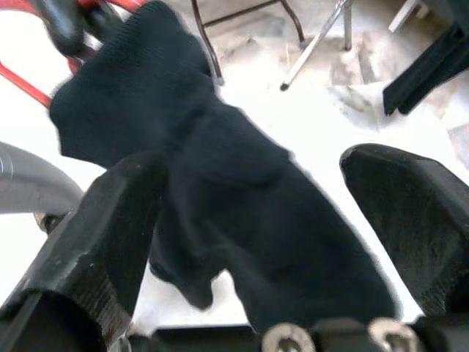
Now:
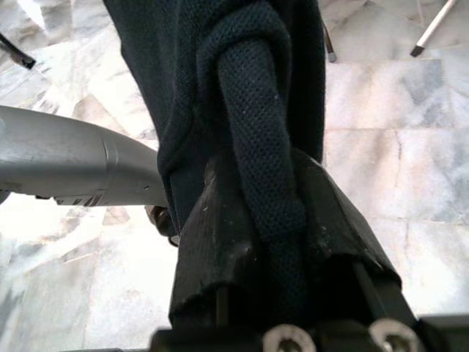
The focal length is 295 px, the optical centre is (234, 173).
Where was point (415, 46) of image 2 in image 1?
[283, 83]
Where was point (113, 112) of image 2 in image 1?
out of view
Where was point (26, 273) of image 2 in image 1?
out of view
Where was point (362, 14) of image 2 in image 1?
[245, 48]
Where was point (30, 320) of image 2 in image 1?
out of view
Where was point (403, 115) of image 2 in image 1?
[272, 138]
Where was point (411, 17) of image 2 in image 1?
[281, 59]
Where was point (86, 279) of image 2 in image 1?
out of view
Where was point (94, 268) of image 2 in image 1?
out of view
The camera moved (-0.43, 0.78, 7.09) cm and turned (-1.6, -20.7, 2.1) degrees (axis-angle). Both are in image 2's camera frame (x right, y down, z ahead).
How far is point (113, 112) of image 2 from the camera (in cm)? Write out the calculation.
In image 1: out of view, so can't triangulate
Estimated depth: about 113.5 cm
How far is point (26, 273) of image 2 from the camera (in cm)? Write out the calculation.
In image 1: out of view, so can't triangulate
Estimated depth: about 92.4 cm
